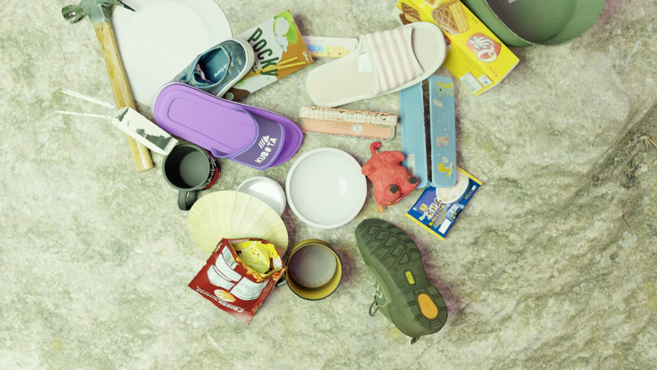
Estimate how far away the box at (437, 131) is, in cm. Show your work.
Edges: (432, 75), (435, 187)
True size across the line of sight: about 21.0 cm
Size in pixels = sqrt((435 - 432)^2 + (187 - 75)^2) = 112 px
Focal length: about 470 px
Distance = focal length * true size / size in pixels = 470 * 21.0 / 112 = 88.1 cm
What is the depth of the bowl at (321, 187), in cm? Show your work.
Edges: (285, 186), (367, 186)
True size across the line of sight: about 15.4 cm
Size in pixels = 367 - 285 = 82 px
Distance = focal length * true size / size in pixels = 470 * 15.4 / 82 = 88.3 cm
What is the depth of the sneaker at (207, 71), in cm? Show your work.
Edges: (170, 81), (253, 50)
True size across the line of sight: about 15.5 cm
Size in pixels = sqrt((253 - 170)^2 + (81 - 50)^2) = 89 px
Distance = focal length * true size / size in pixels = 470 * 15.5 / 89 = 81.9 cm
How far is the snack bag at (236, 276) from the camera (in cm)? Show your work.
Edges: (266, 240), (219, 308)
True size across the line of sight: about 14.5 cm
Size in pixels = sqrt((266 - 219)^2 + (308 - 240)^2) = 83 px
Distance = focal length * true size / size in pixels = 470 * 14.5 / 83 = 82.1 cm
